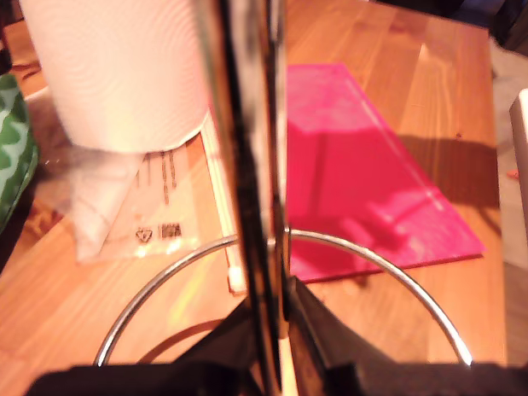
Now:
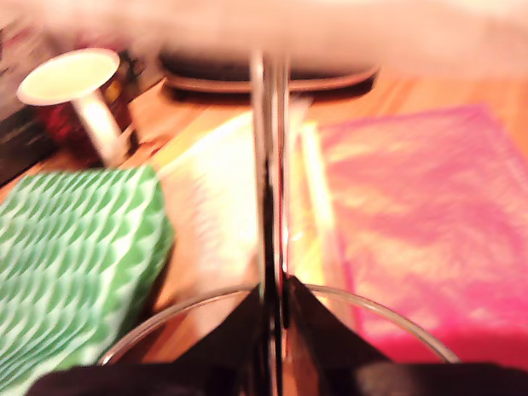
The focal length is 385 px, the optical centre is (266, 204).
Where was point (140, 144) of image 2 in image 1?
[13, 66]
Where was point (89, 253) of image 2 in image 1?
out of view
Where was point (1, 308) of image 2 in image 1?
out of view
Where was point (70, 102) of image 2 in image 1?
out of view
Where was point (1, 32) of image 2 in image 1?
out of view
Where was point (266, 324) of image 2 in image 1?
on the gripper
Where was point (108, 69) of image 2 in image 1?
out of view
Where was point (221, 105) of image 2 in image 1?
hidden
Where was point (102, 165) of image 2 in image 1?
out of view
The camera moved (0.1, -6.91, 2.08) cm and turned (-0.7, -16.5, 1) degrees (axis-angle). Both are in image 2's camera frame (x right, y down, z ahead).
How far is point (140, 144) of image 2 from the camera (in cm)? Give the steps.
In image 1: (13, 66)
Lens distortion: small
Without the rotation = (13, 66) rotated by (0.7, 16.5, -1) degrees = (147, 82)
Disparity in y = 82 − 144 = -62 px
Pixels from centre = 82 − 204 = -122 px
Depth = (focal length × move down − pixels from centre × move ahead) / disparity = (385 × (-6.91) − (-122) × 2.08) / (-62) = (-2660.35 − (-253.76)) / (-62) = -2406.59 / (-62) = 38.8 cm
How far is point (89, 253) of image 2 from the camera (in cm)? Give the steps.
In image 1: out of view, so can't triangulate
Depth by eye ≈ 23.6 cm
